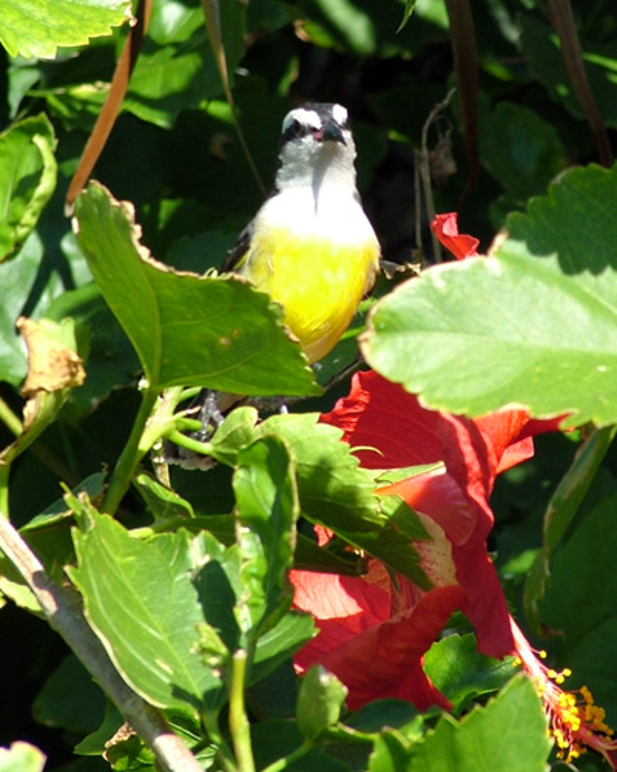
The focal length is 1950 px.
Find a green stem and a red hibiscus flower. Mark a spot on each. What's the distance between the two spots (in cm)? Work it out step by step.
Green stem: at (130, 456), depth ≈ 53.0 cm
Red hibiscus flower: at (452, 558), depth ≈ 51.1 cm
Offset in the image plane ≈ 9.0 cm
Depth offset = 53.0 - 51.1 = 1.9 cm
Straight-line distance = √(offset in the image plane² + depth offset²) = √(9.0² + 1.9²) = 9.2 cm
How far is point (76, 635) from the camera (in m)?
0.488
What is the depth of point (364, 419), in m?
0.564
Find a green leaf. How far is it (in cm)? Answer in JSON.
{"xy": [187, 314], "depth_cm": 51.2}
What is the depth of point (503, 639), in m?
0.511
